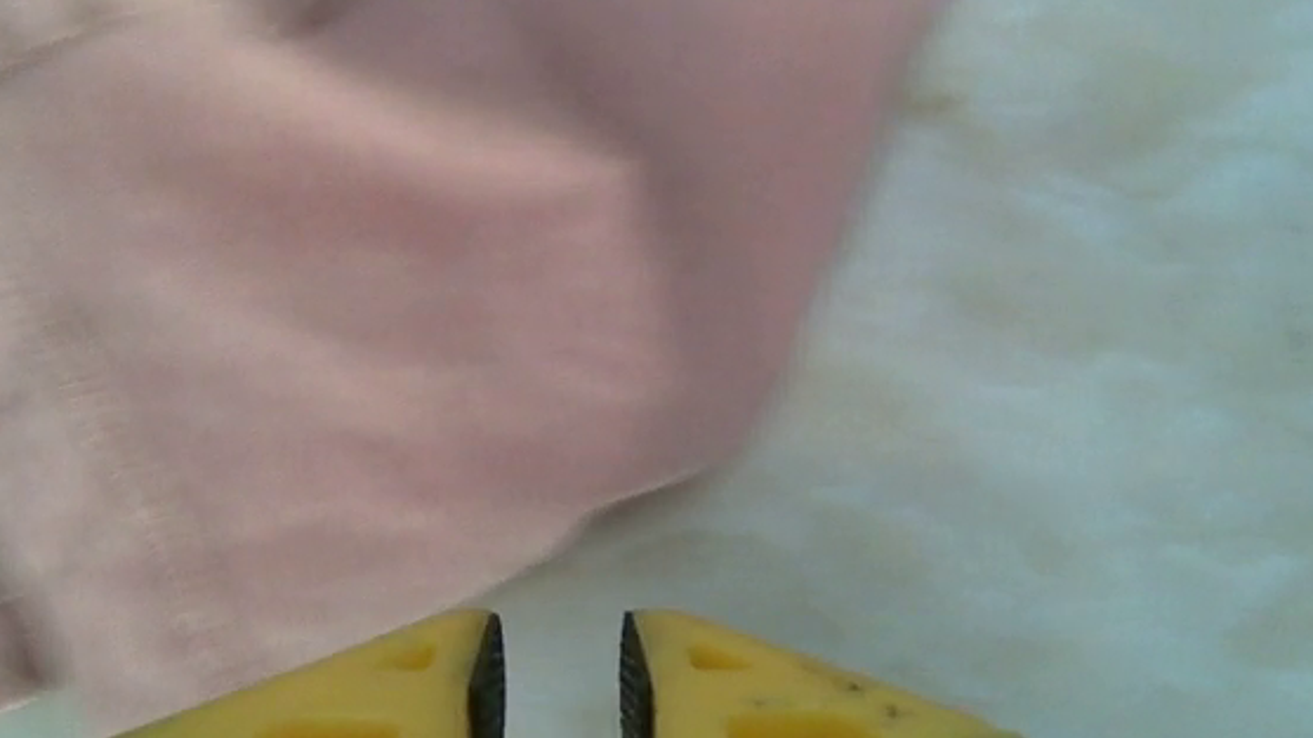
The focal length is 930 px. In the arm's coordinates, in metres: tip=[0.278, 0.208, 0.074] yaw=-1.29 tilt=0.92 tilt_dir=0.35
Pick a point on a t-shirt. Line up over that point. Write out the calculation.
T-shirt: at (394, 154)
Going straight down, the gripper lands at: (598, 700)
Error right in the picture ≈ -0.040 m
Error up in the picture ≈ 0.106 m
Picture right, in the arm's axes = (cos(yaw), sin(yaw)) = (cos(-1.29), sin(-1.29)) = (0.277, -0.961)
Picture up, in the arm's axes = (-sin(yaw), cos(yaw)) = (0.961, 0.277)
Move = error right × picture right + error up × picture up = -0.040 × (0.277, -0.961) + 0.106 × (0.961, 0.277) = (0.091, 0.068) m
Target = tip + move = (0.278, 0.208) + (0.091, 0.068) = (0.369, 0.276) m
Length of the move = √(0.091² + 0.068²) = 0.114 m
Lined up before the move (within 0.02 m)? 0.114 ≥ 0.02, so no
